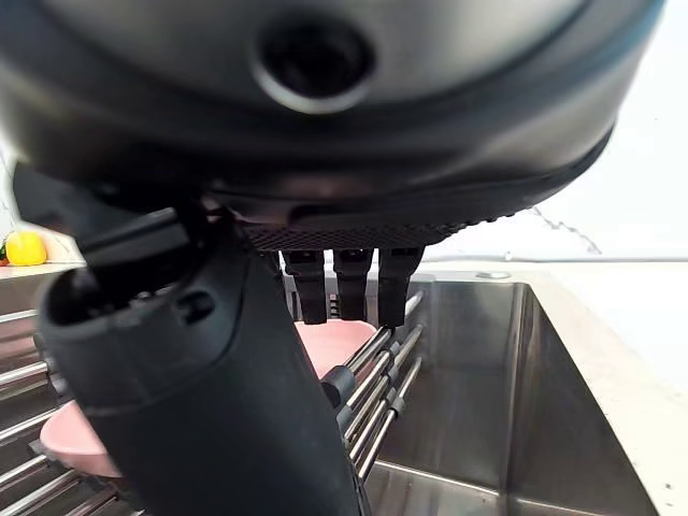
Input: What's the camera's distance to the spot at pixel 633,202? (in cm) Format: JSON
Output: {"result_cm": 38.4}
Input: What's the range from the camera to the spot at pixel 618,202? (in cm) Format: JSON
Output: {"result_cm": 39.0}
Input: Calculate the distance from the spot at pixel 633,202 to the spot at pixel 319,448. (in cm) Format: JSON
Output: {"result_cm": 48.6}
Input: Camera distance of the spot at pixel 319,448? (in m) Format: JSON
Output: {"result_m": 0.070}
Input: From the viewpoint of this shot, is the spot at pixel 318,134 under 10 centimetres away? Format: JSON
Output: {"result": true}
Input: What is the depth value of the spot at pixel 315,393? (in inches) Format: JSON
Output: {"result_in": 2.8}
